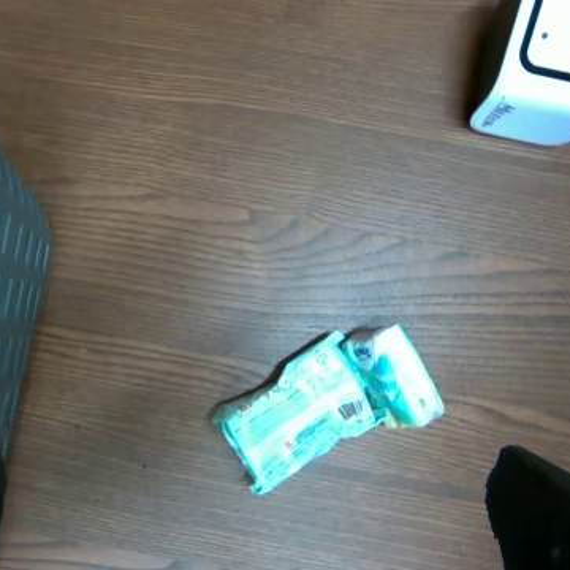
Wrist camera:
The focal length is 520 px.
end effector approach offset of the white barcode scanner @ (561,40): 347 mm.
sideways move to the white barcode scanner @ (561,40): 235 mm right.
